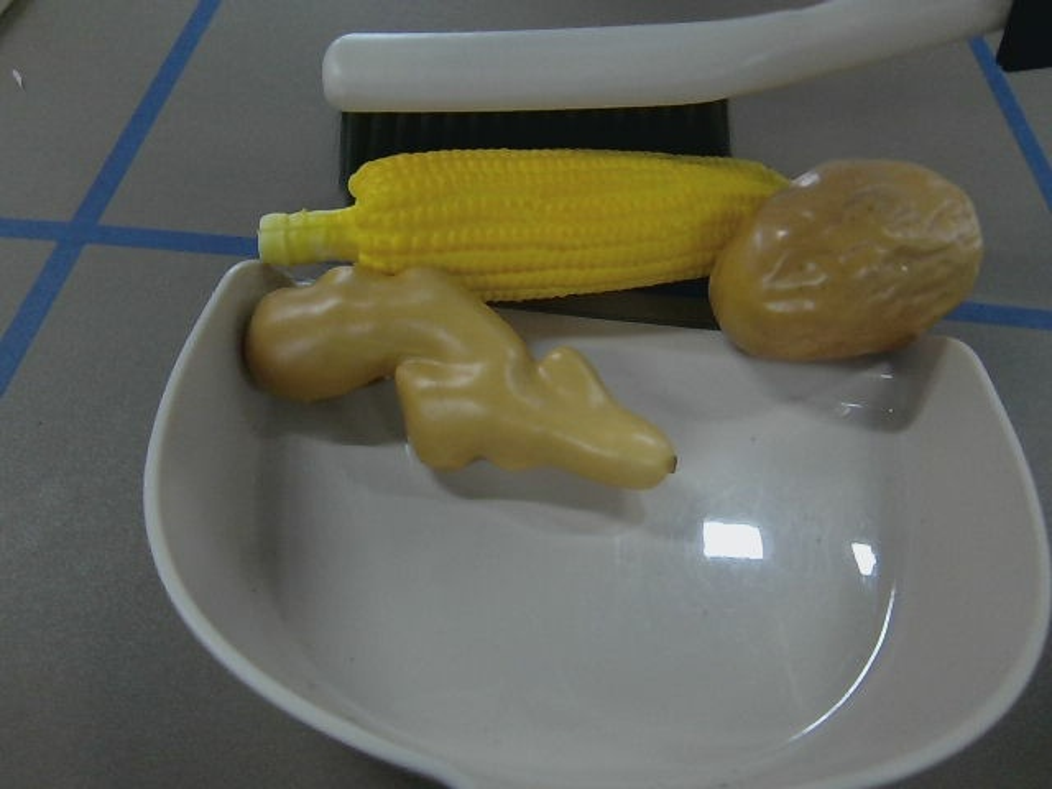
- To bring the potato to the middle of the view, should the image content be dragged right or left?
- left
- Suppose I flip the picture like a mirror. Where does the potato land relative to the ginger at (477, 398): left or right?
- left
